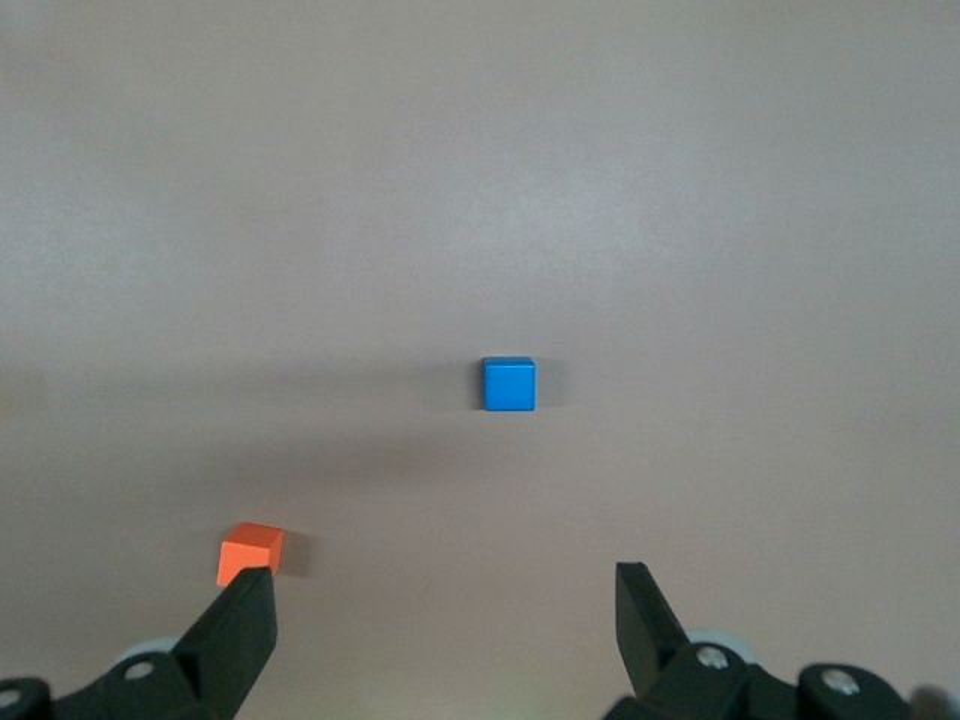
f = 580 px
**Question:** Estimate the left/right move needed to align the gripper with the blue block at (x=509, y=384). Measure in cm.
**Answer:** 4.0cm right

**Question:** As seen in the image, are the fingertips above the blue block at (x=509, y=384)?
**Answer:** no

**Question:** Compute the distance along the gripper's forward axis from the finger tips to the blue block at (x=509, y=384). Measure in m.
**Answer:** 0.413m

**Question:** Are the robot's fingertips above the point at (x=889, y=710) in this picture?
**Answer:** yes

